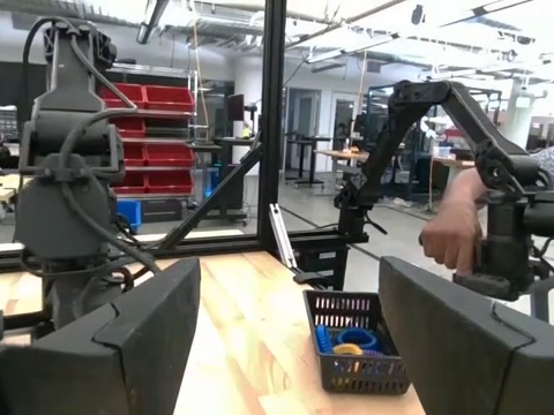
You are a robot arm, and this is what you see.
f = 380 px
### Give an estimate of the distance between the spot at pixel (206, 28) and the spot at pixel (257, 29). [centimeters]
65.2 cm

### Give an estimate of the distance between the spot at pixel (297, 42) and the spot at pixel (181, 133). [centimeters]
230.7 cm

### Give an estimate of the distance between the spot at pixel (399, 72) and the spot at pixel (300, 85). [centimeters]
135.3 cm

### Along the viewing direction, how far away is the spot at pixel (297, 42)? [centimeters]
491.5 cm

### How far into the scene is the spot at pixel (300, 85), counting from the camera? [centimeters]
504.6 cm

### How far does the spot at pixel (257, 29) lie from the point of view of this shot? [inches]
186.4 in

